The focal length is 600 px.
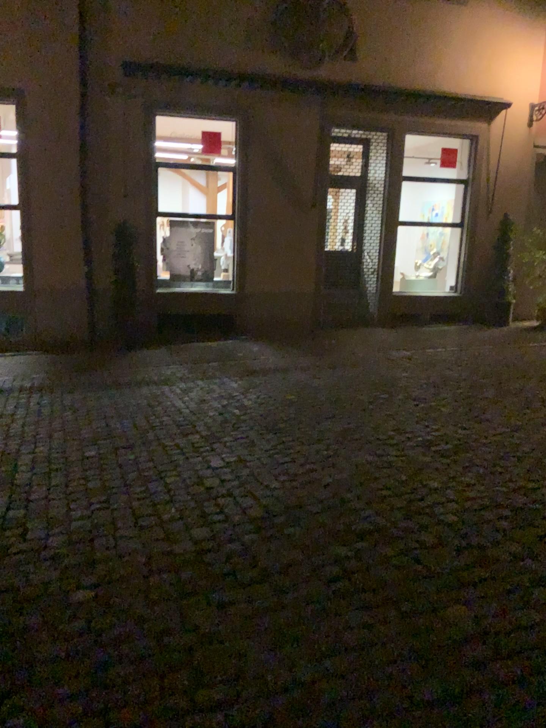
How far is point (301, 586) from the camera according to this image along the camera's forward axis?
9.28 ft

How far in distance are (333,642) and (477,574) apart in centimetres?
89

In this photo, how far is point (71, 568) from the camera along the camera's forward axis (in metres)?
3.05

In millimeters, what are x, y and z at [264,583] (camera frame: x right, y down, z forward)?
(-35, 1077, 2863)

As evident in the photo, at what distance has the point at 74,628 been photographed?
255 cm

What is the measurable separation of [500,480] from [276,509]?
5.16 ft

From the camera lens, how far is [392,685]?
2.17 meters

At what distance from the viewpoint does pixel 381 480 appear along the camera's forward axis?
4.17 metres

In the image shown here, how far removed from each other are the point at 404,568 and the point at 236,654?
100 centimetres

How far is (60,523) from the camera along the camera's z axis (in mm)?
3566

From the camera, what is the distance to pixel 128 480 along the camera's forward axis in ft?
13.9

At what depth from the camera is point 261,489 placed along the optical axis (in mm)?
4055

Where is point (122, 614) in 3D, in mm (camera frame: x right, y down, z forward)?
(-656, 1133, 2645)

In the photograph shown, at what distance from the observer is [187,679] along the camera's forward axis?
2.22 m

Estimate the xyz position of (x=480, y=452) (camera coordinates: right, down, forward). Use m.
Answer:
(1.62, 0.75, 4.69)
